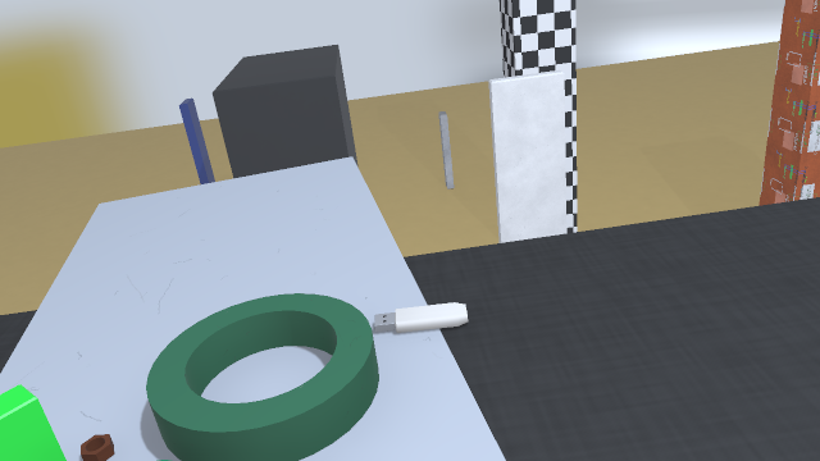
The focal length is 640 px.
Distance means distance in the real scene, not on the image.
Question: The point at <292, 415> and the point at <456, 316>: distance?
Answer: about 11.8 centimetres

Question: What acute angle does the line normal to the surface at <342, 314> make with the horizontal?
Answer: about 90°

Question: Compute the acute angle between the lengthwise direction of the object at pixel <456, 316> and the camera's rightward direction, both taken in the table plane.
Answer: about 1°

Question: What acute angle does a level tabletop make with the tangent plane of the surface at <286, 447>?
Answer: about 90°

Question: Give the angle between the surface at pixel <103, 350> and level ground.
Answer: about 0°

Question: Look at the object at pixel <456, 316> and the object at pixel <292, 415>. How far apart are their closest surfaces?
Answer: about 1.1 centimetres

